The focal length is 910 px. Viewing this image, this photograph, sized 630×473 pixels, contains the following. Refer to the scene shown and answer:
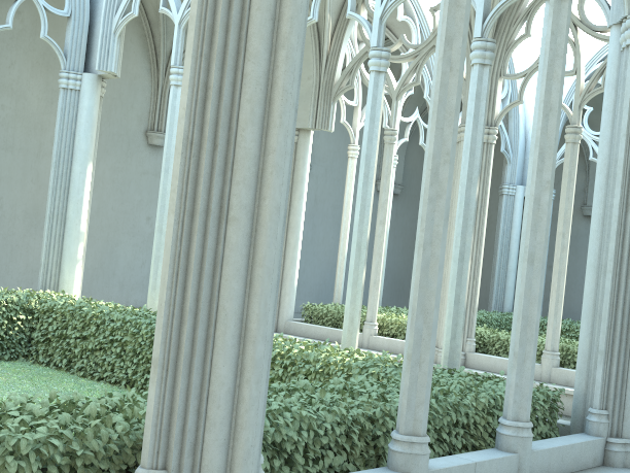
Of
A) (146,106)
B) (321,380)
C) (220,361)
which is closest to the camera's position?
(220,361)

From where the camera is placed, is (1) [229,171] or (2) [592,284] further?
(2) [592,284]

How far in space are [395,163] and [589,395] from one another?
11.7m

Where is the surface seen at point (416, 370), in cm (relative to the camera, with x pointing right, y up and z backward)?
(61, -80, -545)

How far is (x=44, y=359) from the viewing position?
1150 centimetres

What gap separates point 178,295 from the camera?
4037 millimetres

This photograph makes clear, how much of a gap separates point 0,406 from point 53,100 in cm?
1391

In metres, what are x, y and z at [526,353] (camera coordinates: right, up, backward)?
(1.49, -0.83, -6.41)

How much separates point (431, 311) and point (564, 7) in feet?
8.33

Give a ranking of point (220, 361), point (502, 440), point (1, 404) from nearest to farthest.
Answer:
point (220, 361) → point (1, 404) → point (502, 440)

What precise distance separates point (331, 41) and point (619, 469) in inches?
421

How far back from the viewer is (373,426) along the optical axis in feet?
19.2

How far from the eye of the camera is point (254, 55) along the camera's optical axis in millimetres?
4080

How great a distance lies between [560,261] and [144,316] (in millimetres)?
6093

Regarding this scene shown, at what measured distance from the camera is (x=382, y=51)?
9660 millimetres

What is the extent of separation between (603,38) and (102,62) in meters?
7.09

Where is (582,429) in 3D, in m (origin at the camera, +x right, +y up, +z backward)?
(2.27, -1.64, -7.73)

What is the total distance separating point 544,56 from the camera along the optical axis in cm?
647

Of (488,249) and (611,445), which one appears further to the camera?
(488,249)

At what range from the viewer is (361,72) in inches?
711

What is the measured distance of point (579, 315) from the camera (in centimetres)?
2624

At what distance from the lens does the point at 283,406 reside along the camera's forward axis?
215 inches
